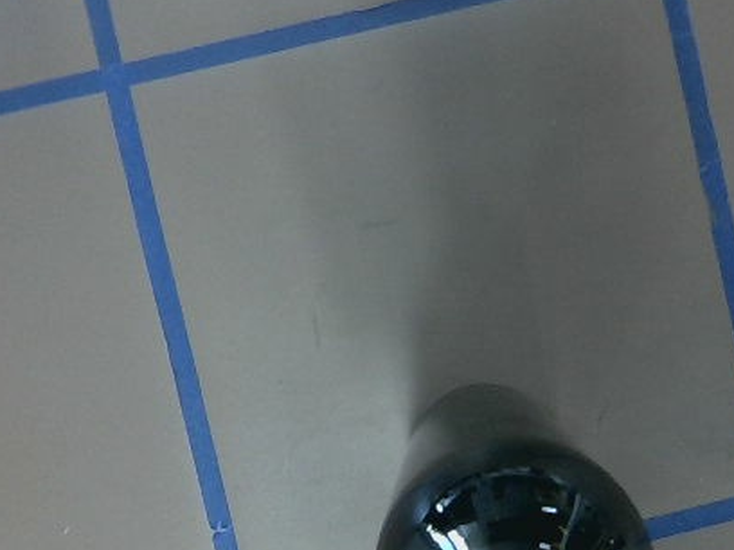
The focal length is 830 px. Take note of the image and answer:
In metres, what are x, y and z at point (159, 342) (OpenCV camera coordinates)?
(-0.089, 0.029, 0.368)

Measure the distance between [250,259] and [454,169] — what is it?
9.5cm

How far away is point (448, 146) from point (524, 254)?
0.185 feet

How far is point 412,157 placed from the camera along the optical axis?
0.360 metres

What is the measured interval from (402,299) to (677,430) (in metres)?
0.132

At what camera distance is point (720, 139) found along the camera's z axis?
0.348 m

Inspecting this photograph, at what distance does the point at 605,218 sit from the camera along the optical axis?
0.352 meters

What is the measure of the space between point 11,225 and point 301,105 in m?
0.134

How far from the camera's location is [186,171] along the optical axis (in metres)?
0.368

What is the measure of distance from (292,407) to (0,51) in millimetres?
196

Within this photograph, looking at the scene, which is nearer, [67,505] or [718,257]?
[718,257]

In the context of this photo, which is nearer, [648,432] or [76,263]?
[648,432]

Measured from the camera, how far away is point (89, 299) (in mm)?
371

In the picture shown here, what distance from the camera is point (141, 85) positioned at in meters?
0.371

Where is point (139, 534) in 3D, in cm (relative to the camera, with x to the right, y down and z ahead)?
(-9.8, 11.3, 36.7)

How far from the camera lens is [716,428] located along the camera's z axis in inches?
13.62

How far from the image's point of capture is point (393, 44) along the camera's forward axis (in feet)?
1.185

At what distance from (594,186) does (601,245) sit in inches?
1.01

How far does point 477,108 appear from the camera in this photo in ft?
1.173

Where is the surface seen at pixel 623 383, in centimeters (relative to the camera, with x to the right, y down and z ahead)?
(11.1, 4.7, 35.0)
